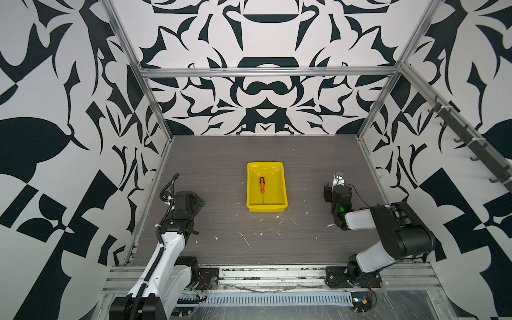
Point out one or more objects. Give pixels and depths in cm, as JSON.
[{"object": "orange black screwdriver", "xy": [262, 180], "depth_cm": 100.1}, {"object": "aluminium base rail", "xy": [395, 277], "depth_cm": 77.0}, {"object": "aluminium corner frame post", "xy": [124, 36], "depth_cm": 82.4}, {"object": "white slotted cable duct", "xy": [210, 299], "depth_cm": 71.5}, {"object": "yellow plastic bin", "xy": [275, 200], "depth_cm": 96.7}, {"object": "aluminium top crossbar", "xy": [243, 72], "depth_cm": 96.9}]
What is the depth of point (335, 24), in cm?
81.8
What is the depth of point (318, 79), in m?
1.01
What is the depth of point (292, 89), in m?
1.05
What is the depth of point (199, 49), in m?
0.89
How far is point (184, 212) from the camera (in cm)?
65.1
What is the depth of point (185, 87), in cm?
103.3
